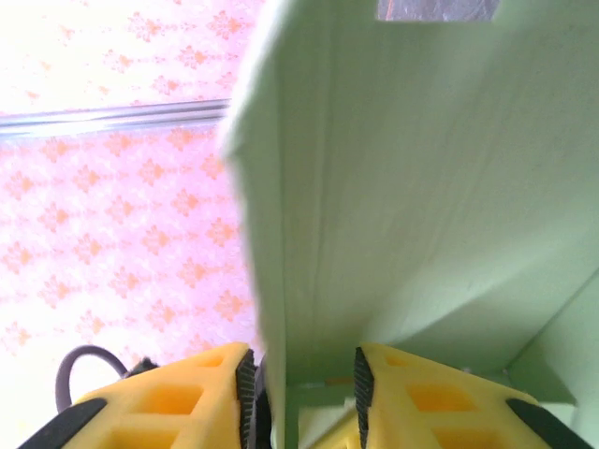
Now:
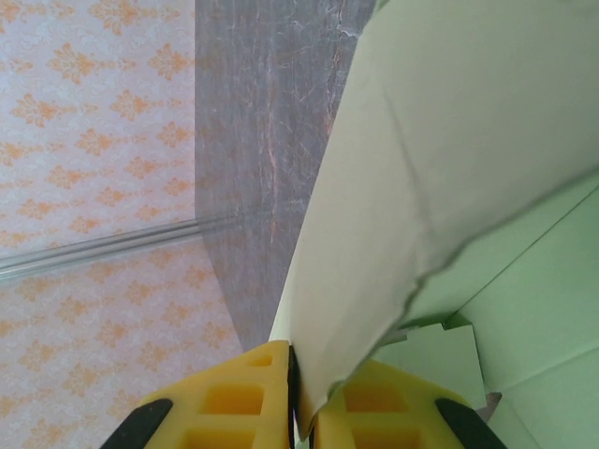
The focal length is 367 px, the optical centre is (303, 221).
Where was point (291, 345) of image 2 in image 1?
on the gripper
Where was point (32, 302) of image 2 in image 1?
[117, 158]
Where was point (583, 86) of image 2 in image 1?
out of view
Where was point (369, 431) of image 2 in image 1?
on the gripper
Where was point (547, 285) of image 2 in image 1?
out of view
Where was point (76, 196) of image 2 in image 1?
[156, 52]
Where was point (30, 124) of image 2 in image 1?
out of view
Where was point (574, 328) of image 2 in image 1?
out of view
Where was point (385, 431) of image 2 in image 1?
on the gripper
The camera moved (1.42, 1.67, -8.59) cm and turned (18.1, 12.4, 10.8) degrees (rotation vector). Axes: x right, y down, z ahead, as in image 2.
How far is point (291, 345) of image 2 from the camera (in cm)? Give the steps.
Match in image 1: it moves with the camera, so can't triangulate
Depth ≈ 8.4 cm
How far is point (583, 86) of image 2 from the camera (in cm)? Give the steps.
Match in image 1: out of view, so can't triangulate
Depth ≈ 4.5 cm
